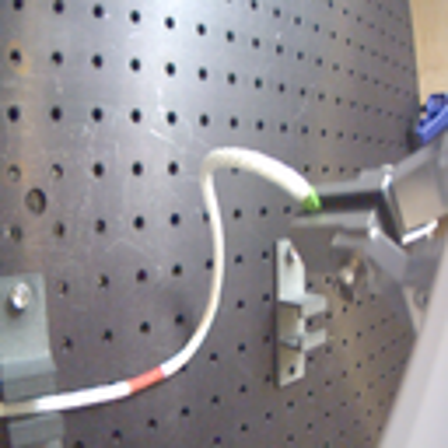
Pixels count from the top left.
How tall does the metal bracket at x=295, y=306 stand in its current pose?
2.9 centimeters.
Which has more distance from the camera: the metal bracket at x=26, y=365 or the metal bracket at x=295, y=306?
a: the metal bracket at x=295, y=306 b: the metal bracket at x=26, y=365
a
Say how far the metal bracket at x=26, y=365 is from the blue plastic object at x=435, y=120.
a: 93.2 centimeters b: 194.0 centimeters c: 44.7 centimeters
c
